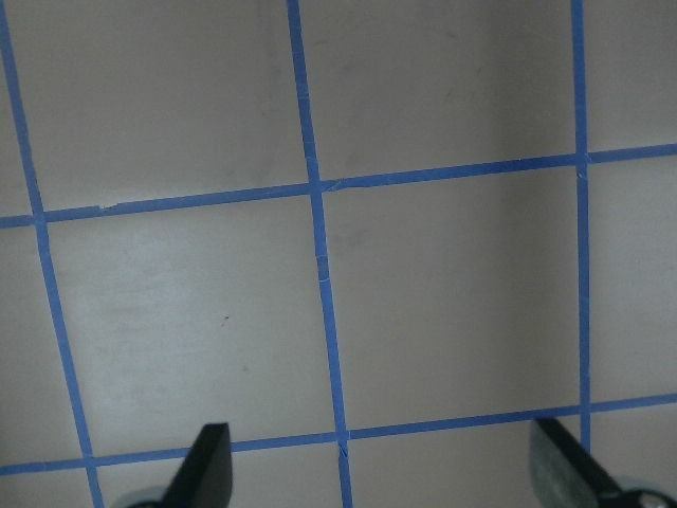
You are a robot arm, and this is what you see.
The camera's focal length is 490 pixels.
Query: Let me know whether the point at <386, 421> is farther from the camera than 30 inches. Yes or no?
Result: no
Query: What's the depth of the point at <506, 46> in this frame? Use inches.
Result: Its depth is about 16.6 inches.
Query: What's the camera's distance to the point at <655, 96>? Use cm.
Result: Around 43.1 centimeters.
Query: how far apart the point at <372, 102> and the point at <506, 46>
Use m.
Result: They're about 0.123 meters apart.
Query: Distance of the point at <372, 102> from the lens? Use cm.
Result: It's roughly 42.6 centimeters from the lens.
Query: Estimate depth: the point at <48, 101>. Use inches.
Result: Around 16.5 inches.
